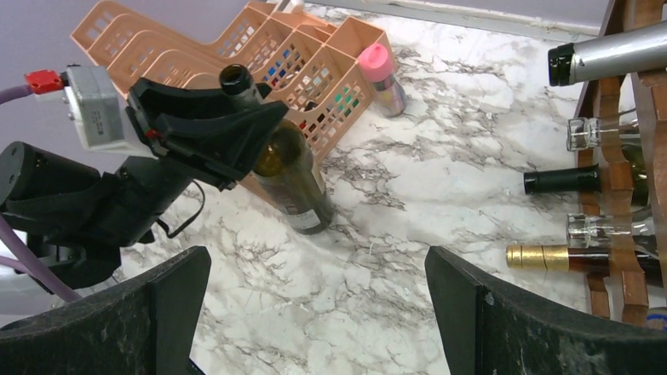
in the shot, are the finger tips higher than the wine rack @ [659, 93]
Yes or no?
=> No
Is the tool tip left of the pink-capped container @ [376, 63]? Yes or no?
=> Yes
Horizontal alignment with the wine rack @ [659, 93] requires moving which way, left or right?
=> right
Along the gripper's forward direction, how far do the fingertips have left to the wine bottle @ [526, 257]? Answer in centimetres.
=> 14.3
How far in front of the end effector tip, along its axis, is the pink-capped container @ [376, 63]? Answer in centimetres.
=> 38.9
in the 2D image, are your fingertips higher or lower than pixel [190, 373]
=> Higher
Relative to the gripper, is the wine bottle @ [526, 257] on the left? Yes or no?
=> No
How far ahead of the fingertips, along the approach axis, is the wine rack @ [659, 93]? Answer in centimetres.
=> 11.5
